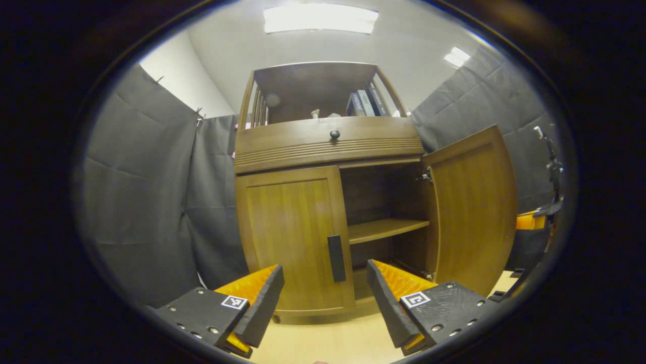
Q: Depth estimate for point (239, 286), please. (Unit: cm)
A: Depth: 8.6 cm.
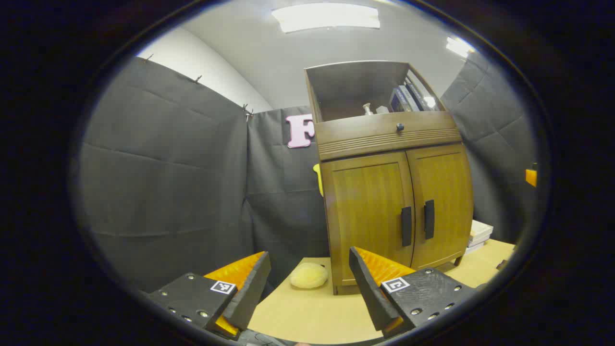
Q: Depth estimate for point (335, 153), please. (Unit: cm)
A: Depth: 42.0 cm.
